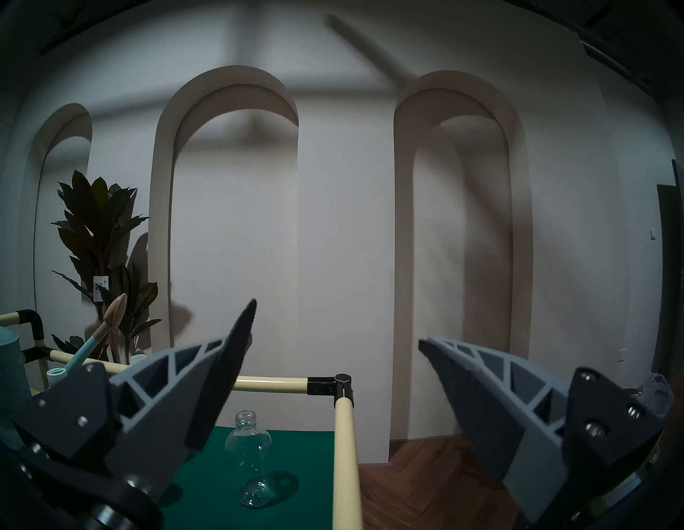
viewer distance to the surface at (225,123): 4.8 feet
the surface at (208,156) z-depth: 4.8 feet
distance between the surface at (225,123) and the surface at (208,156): 0.7 feet
